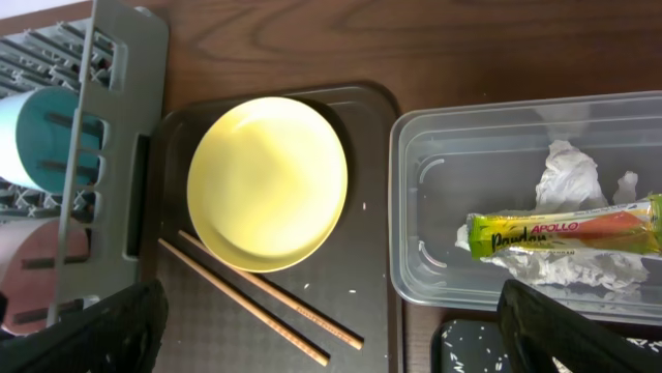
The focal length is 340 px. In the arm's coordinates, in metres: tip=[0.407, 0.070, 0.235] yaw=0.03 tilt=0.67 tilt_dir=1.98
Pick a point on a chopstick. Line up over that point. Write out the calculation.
Chopstick: pixel (306, 347)
Where the gripper would land: (400, 266)
Offset right in the image ~ -0.094 m
Offset up in the image ~ -0.081 m
Image right, in the arm's axes = (cos(yaw), sin(yaw)) = (cos(0.03), sin(0.03)) = (1.000, 0.030)
Image up, in the arm's axes = (-sin(yaw), cos(yaw)) = (-0.030, 1.000)
Move = offset right * image right + offset up * image up = -0.094 * (1.000, 0.030) + (-0.081) * (-0.030, 1.000) = (-0.092, -0.084) m
Target = tip + move = (0.407, 0.070) + (-0.092, -0.084) = (0.315, -0.014) m
Distance to move = sqrt((-0.092)**2 + (-0.084)**2) = 0.125 m
Lined up before moving (within 0.02 m)? 0.125 >= 0.02, so no
